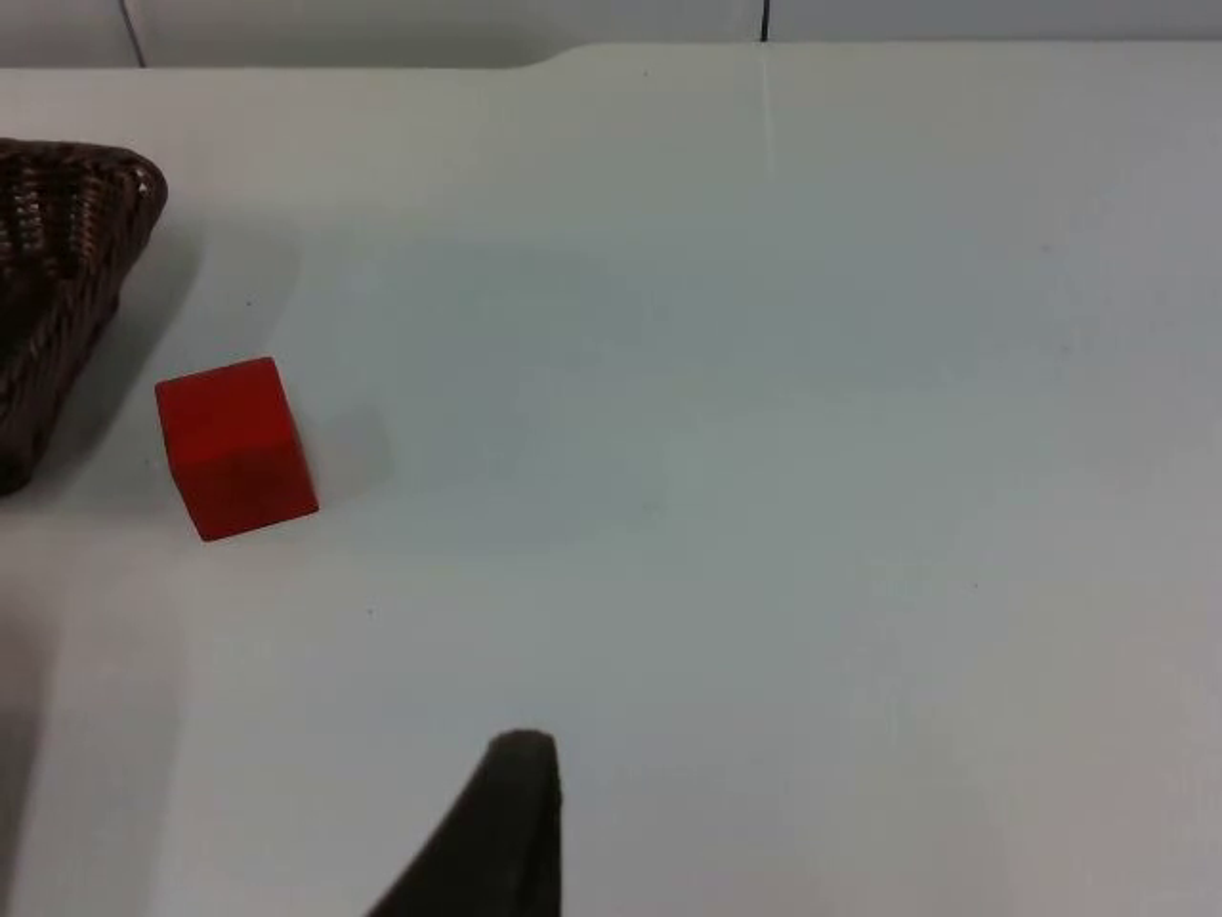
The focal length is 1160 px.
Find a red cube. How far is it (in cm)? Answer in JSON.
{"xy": [235, 447], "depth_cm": 45.5}
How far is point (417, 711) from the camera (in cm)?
43.3
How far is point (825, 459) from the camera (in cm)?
51.0
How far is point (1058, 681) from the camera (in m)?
0.438
